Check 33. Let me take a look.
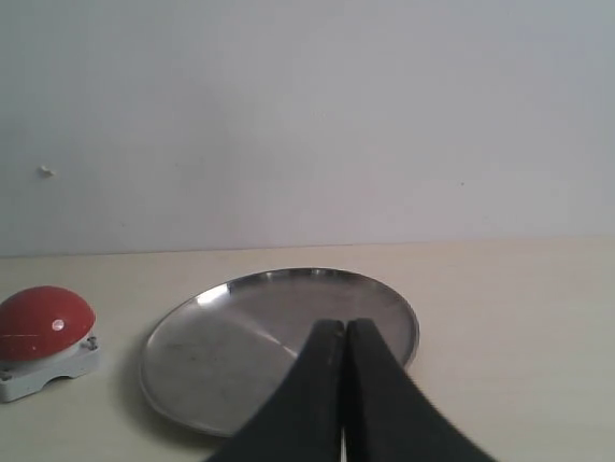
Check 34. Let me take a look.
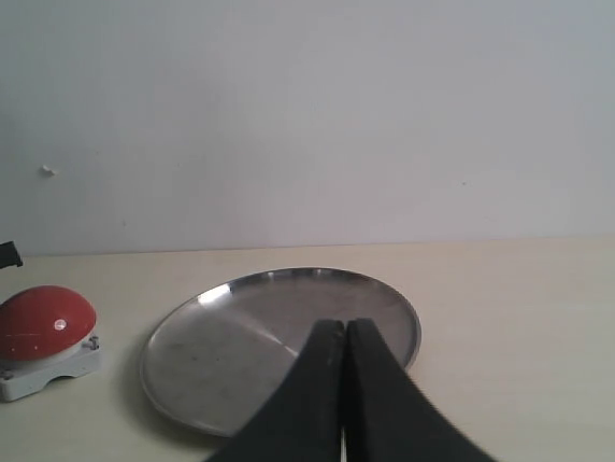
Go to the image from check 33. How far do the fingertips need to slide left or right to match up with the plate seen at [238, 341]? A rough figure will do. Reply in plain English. 0.10 metres left or so.
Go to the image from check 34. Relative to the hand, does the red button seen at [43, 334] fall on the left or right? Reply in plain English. It's left for the red button seen at [43, 334].
